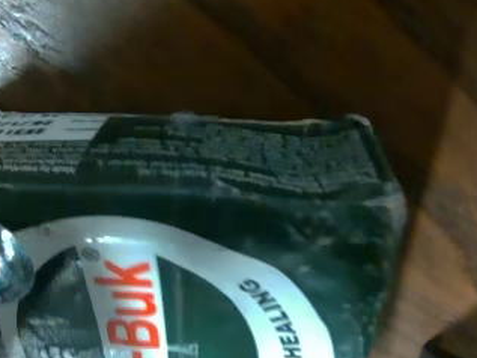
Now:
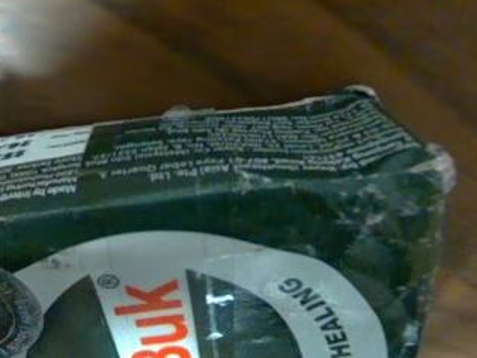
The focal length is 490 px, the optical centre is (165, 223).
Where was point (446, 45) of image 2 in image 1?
out of view
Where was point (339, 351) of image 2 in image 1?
moved
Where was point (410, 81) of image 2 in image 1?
out of view
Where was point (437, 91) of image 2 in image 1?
out of view
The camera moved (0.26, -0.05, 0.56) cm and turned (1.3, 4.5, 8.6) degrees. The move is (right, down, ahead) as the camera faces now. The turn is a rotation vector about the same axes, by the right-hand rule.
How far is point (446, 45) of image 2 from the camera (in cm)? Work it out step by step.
Same point in image 1: out of view, so can't triangulate
Depth ≈ 6.2 cm
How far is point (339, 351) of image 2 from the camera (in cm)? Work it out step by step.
Same point in image 1: it moved, so can't triangulate
Depth ≈ 6.0 cm
